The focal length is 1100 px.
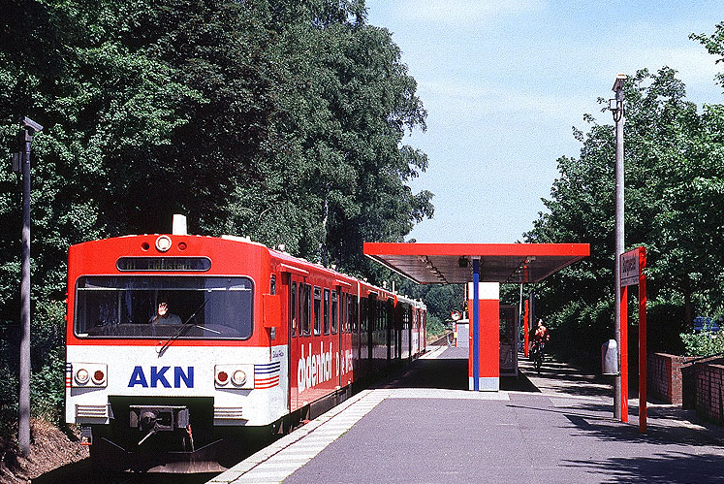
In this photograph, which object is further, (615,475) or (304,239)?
(304,239)

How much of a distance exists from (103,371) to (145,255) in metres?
1.55

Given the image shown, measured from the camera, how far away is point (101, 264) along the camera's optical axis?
1402cm

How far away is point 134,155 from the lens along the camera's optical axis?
23.9m

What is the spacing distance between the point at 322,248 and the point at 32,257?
1176 inches

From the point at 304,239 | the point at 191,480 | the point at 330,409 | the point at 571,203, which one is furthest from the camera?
the point at 304,239

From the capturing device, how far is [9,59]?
15.2 m

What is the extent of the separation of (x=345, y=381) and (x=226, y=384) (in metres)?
11.7

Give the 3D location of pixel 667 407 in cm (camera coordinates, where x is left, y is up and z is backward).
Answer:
(-704, -382, -2543)

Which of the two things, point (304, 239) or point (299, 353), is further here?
point (304, 239)

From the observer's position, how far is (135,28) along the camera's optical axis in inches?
1124

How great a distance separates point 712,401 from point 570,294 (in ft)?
55.1

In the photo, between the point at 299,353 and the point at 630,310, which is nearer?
the point at 299,353

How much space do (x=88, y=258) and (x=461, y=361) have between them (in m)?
41.1

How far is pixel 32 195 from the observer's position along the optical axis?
22258mm

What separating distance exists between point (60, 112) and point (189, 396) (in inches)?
445

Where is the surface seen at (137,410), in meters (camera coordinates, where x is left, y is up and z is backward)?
(2.72, -2.04, -13.27)

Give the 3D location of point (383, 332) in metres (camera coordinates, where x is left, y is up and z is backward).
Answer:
(-0.69, -2.92, -35.59)

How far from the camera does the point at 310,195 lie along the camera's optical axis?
164ft

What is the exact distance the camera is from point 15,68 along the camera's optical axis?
612 inches

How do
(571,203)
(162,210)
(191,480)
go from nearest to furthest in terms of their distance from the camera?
1. (191,480)
2. (162,210)
3. (571,203)

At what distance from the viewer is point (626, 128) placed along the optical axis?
1661 inches

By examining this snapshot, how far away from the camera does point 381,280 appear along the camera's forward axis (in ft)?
204
